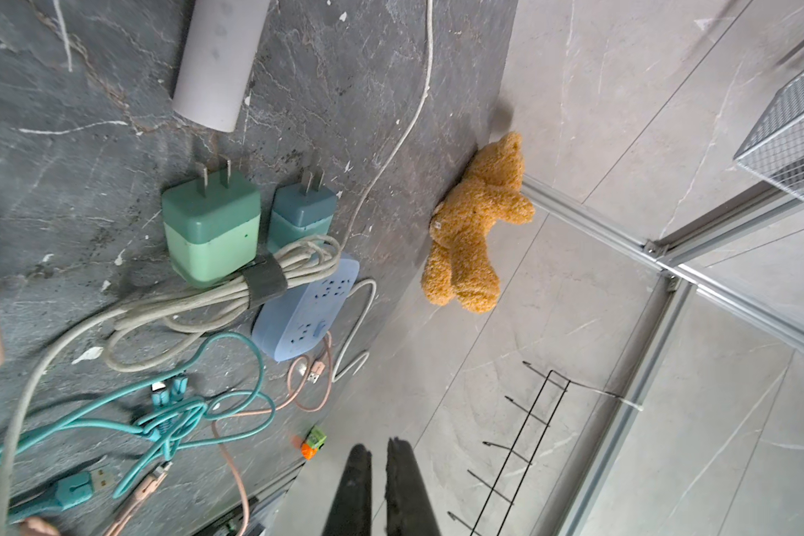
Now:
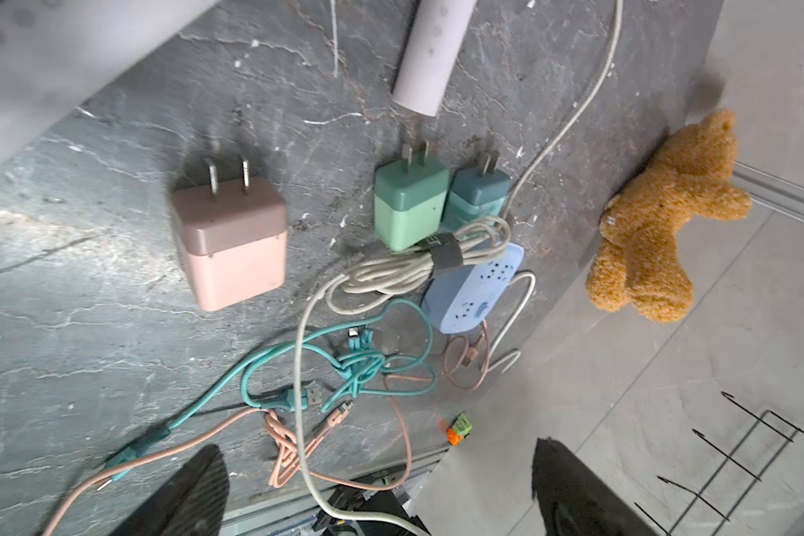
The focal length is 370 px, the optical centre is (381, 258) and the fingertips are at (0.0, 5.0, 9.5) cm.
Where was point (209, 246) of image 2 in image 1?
out of view
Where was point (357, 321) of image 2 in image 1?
[166, 370]
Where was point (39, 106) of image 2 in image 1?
out of view
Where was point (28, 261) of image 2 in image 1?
out of view
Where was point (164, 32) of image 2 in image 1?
out of view
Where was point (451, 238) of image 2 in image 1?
[272, 262]
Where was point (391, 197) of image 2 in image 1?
[184, 227]
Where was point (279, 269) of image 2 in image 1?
out of view
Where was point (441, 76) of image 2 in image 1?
[234, 85]
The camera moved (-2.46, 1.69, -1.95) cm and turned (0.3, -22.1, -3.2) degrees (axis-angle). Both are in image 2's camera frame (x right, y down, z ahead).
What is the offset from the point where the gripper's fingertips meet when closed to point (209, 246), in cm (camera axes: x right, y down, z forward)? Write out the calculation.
Same point in image 1: out of view, so can't triangulate
Depth ≈ 14.2 cm
Right of the camera = (x - centre x) × depth / focal length = (209 - 381) × 14.2 / 370 = -6.6 cm
Down from the camera = (y - centre y) × depth / focal length = (246 - 258) × 14.2 / 370 = -0.5 cm
From the fingertips = (right, down, depth) - fingertips = (-6.6, -0.5, 14.2) - (0.0, 5.0, 9.5) = (-6.6, -5.5, 4.7) cm
Between the fingers? no
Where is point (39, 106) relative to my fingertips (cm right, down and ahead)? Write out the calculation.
Same point in image 1: out of view, so can't triangulate
Depth ≈ 9.5 cm
Right of the camera ≈ -8.8 cm
Down from the camera ≈ -3.7 cm
From the fingertips = (right, down, depth) - fingertips = (-8.8, -3.7, 9.5) - (0.0, 5.0, 9.5) = (-8.8, -8.7, 0.0) cm
Between the fingers? no
